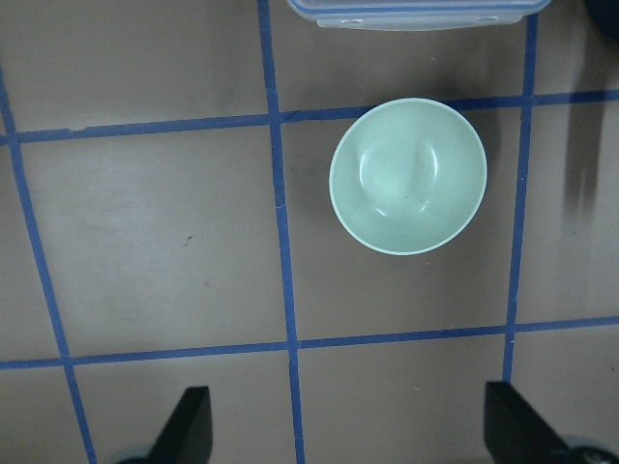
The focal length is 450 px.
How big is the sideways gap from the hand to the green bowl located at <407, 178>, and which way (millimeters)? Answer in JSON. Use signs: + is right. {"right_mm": 81}
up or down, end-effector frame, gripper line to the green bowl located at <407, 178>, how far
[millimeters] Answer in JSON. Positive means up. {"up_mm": 79}
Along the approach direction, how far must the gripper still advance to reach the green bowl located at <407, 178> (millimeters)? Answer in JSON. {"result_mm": 288}
